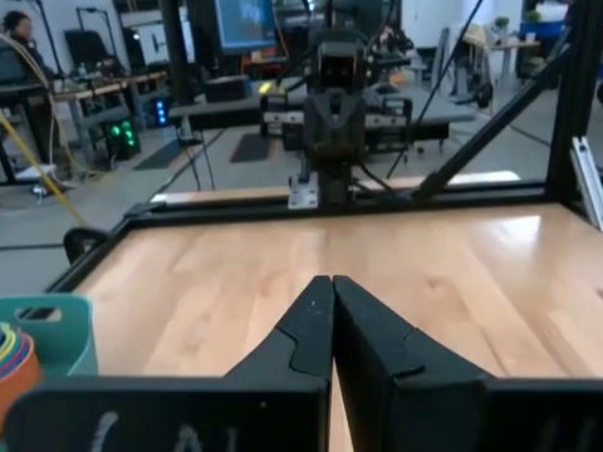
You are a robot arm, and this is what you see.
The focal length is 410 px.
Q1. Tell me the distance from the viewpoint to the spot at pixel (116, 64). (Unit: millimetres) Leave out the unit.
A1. 4788

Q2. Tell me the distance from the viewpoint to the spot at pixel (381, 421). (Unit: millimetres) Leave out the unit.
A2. 63

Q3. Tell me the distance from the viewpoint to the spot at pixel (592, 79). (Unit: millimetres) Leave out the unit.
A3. 582

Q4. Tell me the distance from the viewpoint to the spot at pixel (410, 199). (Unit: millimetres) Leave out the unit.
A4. 672

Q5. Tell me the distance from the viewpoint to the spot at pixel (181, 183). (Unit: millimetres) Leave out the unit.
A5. 3540

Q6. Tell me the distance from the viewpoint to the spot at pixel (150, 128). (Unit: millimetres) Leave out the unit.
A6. 5582

